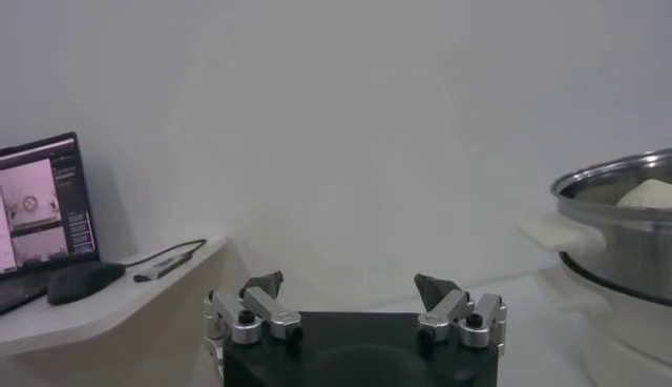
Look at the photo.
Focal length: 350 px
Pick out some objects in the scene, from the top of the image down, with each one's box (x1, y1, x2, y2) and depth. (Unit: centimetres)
1. laptop: [0, 133, 100, 314]; 64.7 cm
2. metal steamer pot: [521, 149, 672, 387]; 28.3 cm
3. black computer mouse: [47, 261, 126, 305]; 45.5 cm
4. white electric cooker: [537, 265, 672, 387]; 29.6 cm

